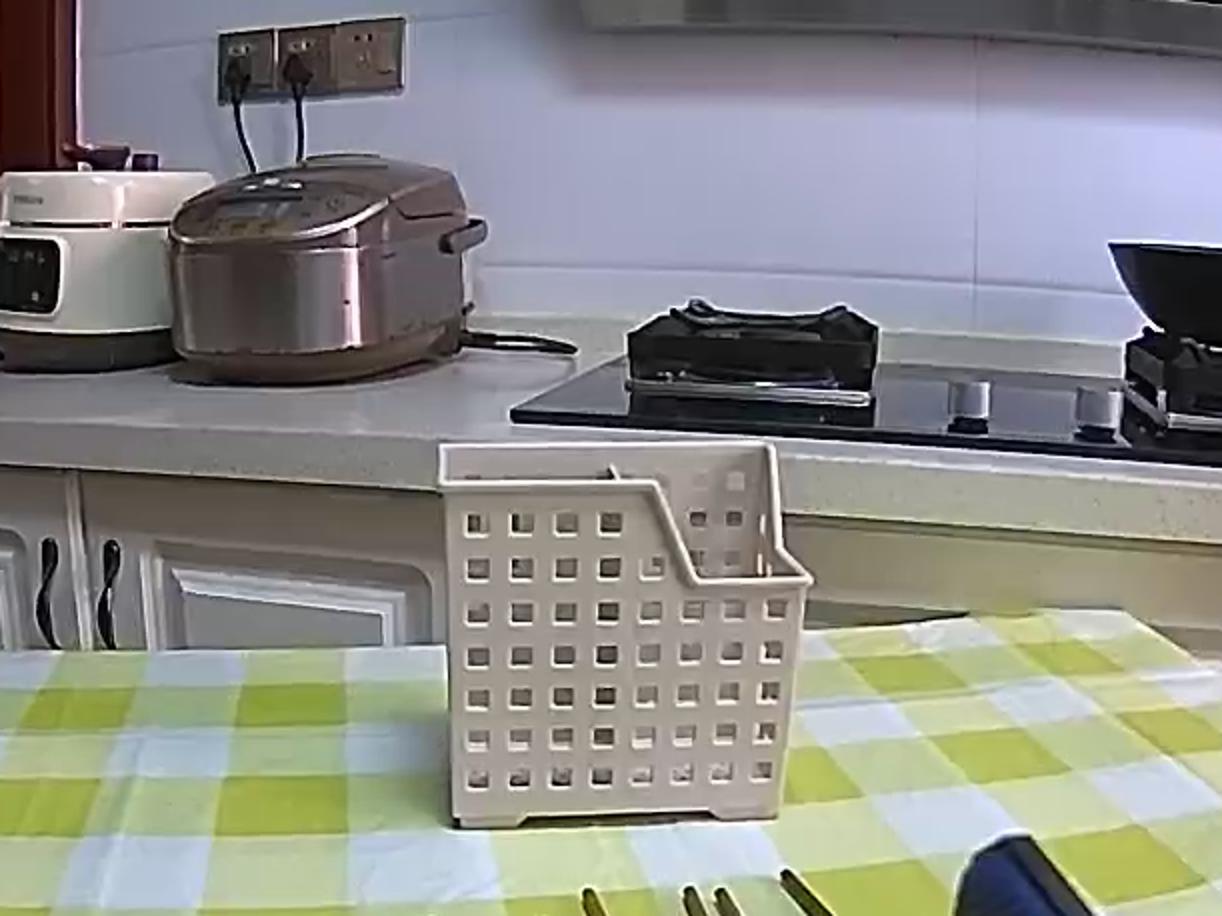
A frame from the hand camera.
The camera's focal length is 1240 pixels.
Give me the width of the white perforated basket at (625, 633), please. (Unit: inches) My estimate is 5.6 inches.
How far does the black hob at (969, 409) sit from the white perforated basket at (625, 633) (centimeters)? Best guess: 50.2 centimeters.
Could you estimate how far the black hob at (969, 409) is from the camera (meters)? Its depth is about 0.850 meters.
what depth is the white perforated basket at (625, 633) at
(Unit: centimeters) Close to 47.9 centimeters.
